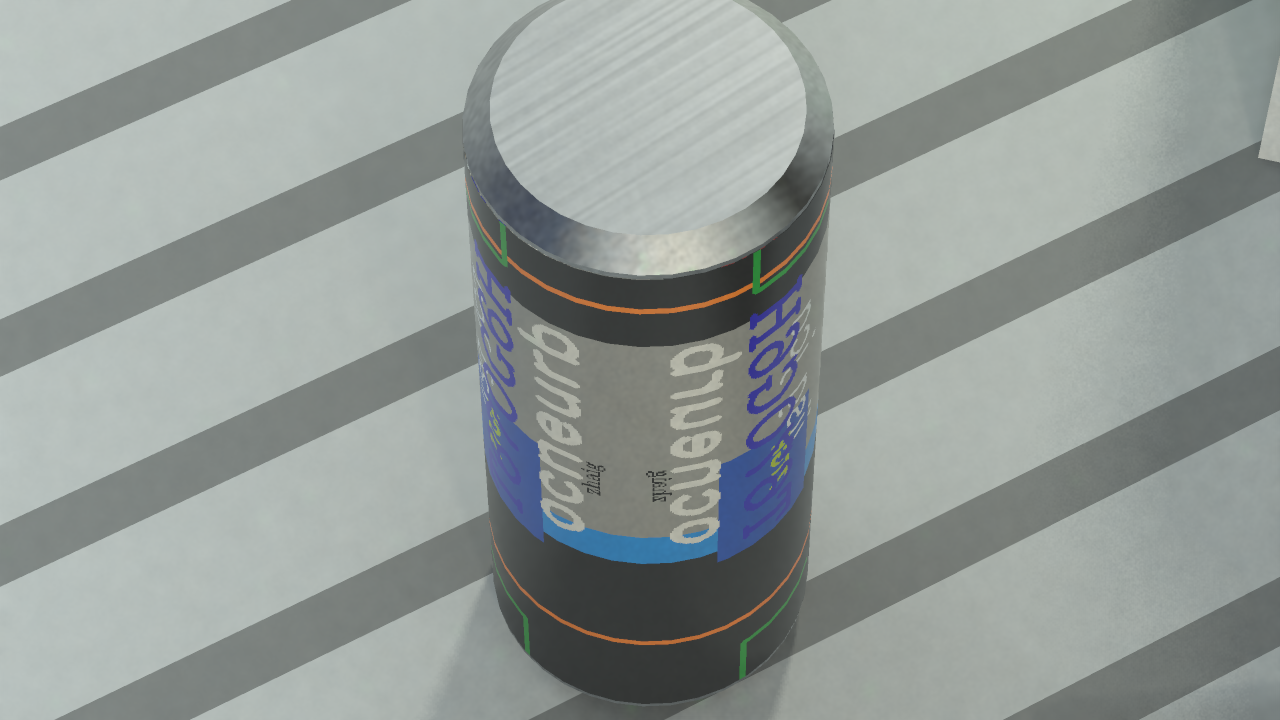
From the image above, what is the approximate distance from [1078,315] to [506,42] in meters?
0.169

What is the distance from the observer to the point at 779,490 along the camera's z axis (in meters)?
0.616

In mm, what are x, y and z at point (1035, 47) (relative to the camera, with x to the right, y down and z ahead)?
(73, -58, 736)

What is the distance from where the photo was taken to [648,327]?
0.561m

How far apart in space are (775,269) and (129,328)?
0.586ft

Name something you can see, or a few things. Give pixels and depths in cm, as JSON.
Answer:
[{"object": "can", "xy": [649, 335], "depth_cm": 56.3}]

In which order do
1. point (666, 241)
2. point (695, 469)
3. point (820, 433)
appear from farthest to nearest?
1. point (820, 433)
2. point (695, 469)
3. point (666, 241)

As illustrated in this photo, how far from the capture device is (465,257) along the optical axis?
0.710 m

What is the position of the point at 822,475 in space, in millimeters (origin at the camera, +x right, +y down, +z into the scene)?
(32, 20, 685)

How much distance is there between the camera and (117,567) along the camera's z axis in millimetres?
675

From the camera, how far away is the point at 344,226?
0.714 meters

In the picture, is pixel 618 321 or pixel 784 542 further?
pixel 784 542

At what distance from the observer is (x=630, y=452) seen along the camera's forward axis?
23.20 inches

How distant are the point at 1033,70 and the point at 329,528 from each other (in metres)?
0.160

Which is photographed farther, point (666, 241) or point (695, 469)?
point (695, 469)

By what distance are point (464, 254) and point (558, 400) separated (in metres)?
0.131

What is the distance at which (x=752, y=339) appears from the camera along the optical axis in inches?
22.52

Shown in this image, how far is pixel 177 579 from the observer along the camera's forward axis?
26.54 inches
